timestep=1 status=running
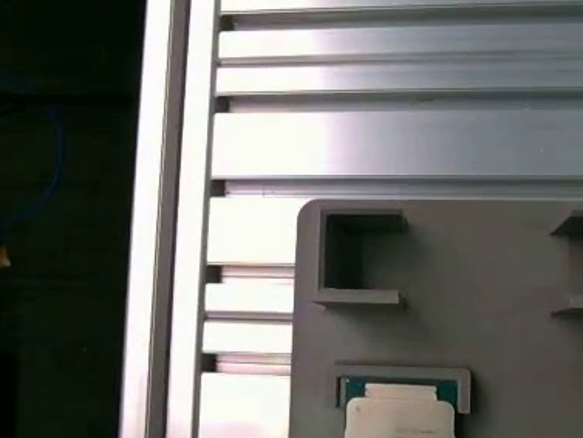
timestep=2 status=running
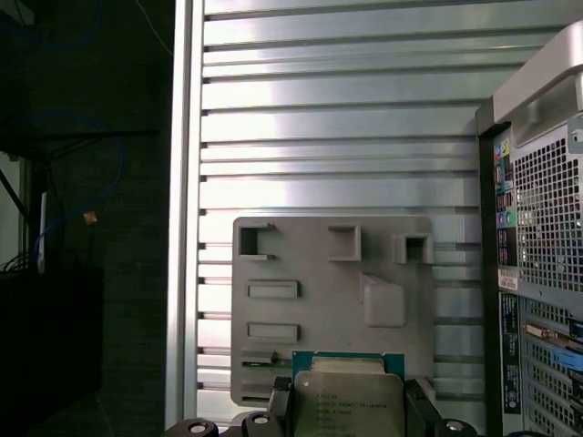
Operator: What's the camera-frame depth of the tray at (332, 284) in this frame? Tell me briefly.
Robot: About 0.40 meters from the camera.
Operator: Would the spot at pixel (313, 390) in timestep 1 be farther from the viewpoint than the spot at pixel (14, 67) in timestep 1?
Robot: No.
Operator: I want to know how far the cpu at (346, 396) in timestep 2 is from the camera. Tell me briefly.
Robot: 0.15 meters from the camera.
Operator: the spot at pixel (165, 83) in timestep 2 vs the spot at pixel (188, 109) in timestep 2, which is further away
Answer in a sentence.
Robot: The spot at pixel (165, 83) in timestep 2, it's more distant.
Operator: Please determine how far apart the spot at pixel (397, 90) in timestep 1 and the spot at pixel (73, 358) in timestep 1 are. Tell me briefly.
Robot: Close to 1.14 meters.
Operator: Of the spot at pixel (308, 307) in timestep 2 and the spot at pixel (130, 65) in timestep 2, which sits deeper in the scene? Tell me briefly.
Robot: Farther: the spot at pixel (130, 65) in timestep 2
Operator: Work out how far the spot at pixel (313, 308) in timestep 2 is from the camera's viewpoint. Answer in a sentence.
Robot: I'd estimate 0.40 meters.
